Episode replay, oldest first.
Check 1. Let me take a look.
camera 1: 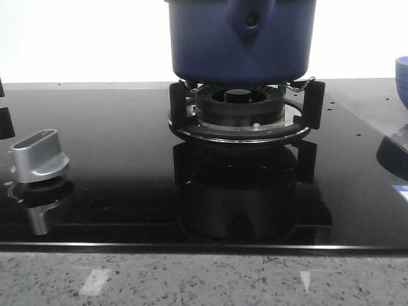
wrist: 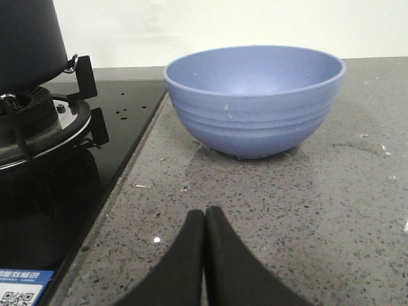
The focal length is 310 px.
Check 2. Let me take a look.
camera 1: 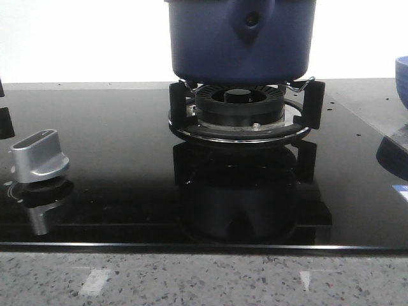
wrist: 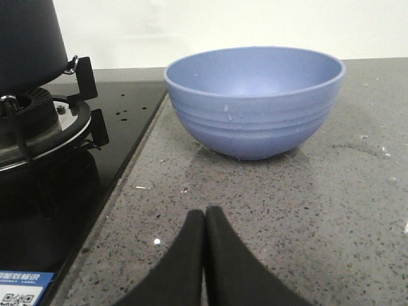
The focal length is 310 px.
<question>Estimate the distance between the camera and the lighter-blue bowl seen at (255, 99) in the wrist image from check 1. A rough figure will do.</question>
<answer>8 inches</answer>
